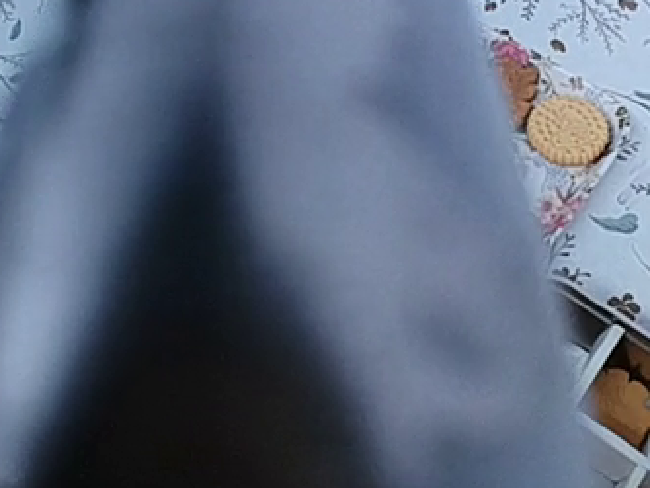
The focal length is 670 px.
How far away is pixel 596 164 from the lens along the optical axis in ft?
1.150

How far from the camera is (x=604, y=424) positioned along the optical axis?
0.258 meters

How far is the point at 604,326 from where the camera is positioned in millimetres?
267

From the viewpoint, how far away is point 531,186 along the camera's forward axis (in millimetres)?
353

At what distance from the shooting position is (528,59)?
387 millimetres

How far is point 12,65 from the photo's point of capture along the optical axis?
0.459 metres

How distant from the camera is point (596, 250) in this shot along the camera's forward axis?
0.333 metres
